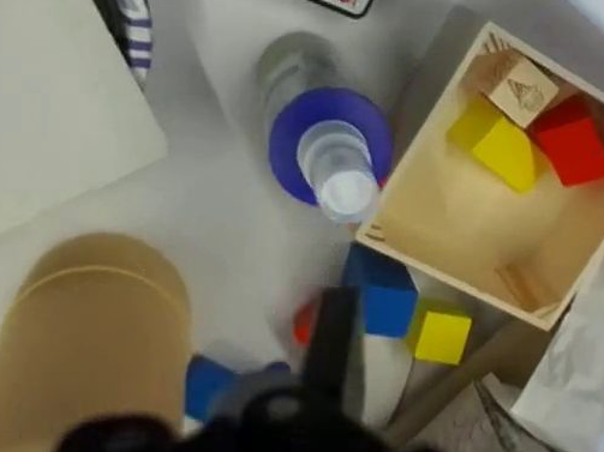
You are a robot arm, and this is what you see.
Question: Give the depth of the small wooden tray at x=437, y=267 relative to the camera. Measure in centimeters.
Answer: 47.3 cm

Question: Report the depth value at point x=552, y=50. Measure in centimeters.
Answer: 48.5 cm

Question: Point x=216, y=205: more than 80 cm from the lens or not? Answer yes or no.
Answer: no

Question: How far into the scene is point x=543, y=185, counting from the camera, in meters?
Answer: 0.516 m

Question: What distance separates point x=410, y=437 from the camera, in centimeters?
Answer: 53.8 cm

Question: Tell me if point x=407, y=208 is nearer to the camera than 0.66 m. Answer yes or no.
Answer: yes

